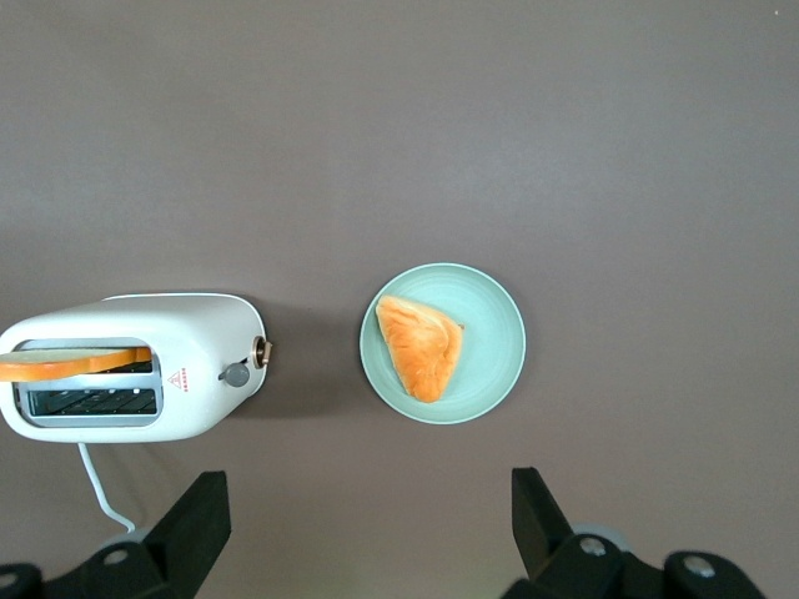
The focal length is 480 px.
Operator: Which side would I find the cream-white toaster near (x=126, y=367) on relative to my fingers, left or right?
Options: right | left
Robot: left
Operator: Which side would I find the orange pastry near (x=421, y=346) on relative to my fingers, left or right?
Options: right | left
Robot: right
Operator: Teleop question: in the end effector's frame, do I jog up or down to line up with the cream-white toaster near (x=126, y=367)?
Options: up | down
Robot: down
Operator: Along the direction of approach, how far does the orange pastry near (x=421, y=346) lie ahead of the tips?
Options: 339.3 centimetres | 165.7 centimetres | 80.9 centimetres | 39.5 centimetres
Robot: 39.5 centimetres
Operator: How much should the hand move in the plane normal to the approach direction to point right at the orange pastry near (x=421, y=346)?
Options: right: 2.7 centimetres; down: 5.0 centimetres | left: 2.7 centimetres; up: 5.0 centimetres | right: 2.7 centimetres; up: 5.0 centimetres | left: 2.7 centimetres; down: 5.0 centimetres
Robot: right: 2.7 centimetres; down: 5.0 centimetres
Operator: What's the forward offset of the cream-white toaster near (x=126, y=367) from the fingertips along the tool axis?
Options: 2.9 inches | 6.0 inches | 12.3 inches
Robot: 12.3 inches
